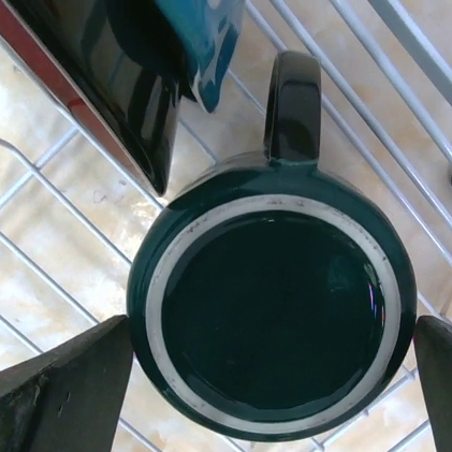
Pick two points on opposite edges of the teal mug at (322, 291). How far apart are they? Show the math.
Physical size ≈ 7.5 cm
Endpoints: (186, 189), (406, 353)
Apparent size = √((406 - 186)² + (353 - 189)²) = 274 px
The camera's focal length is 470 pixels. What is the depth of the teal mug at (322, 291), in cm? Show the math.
Distance from the camera = focal length × physical size / apparent size = 470 × 7.5 / 274 = 12.9 cm
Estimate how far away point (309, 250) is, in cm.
12.1
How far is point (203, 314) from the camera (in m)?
0.124
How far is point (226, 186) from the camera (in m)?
0.118
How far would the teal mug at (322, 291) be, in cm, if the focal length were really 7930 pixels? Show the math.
Distance from the camera = focal length × physical size / apparent size = 7930 × 7.5 / 274 = 217.1 cm
